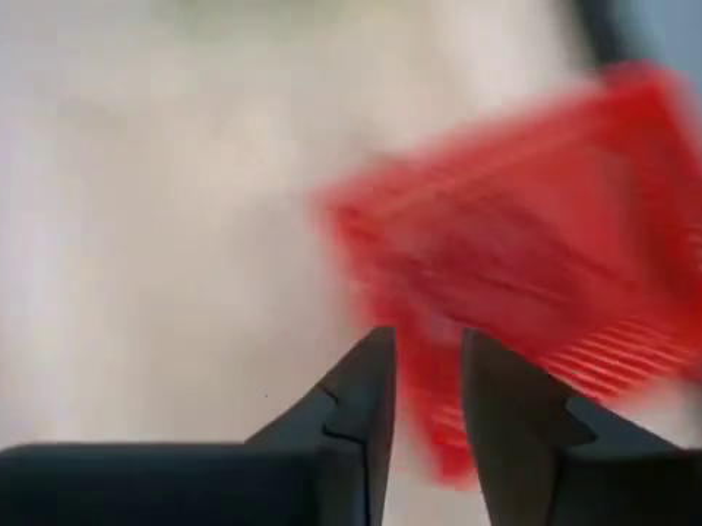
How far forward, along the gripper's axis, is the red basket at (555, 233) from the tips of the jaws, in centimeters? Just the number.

13.0

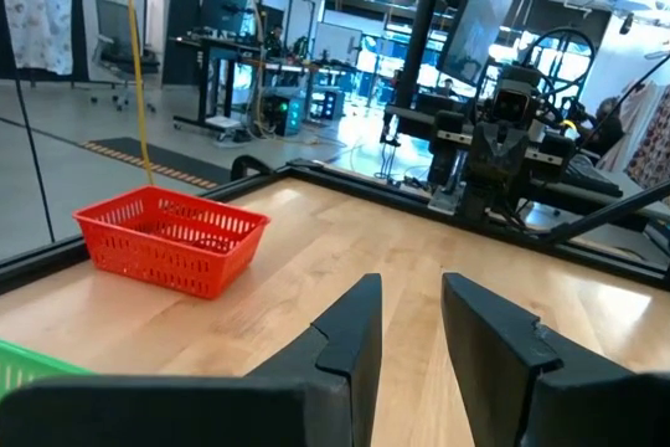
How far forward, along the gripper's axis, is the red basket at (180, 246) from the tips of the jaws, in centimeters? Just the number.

22.7

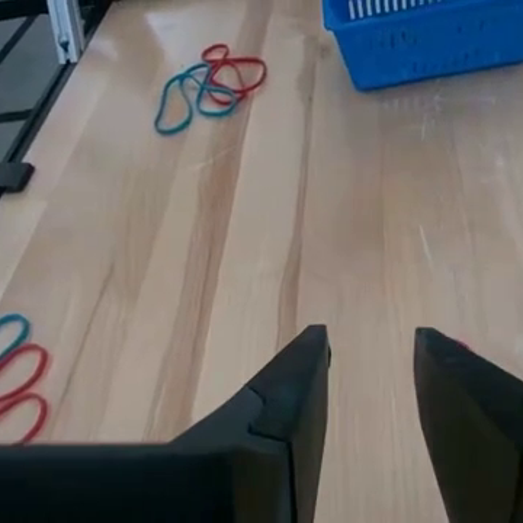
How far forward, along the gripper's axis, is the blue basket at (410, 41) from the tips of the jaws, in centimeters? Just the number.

23.4

